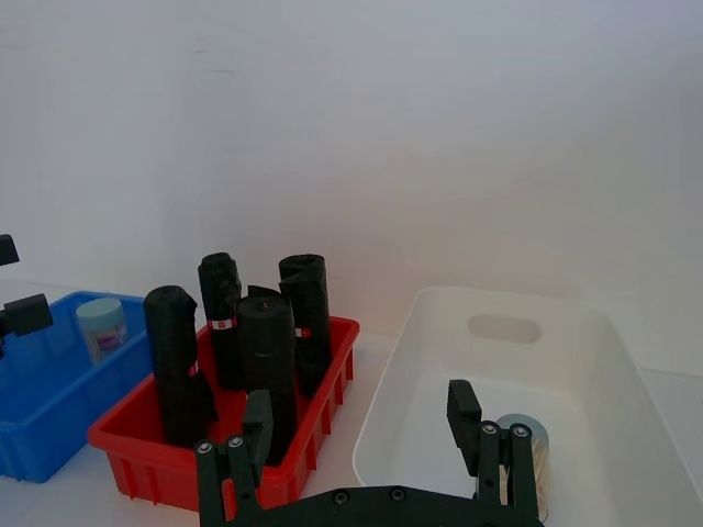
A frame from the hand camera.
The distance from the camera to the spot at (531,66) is 446 mm.
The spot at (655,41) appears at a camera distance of 410 mm.
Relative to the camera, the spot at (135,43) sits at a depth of 557 mm.
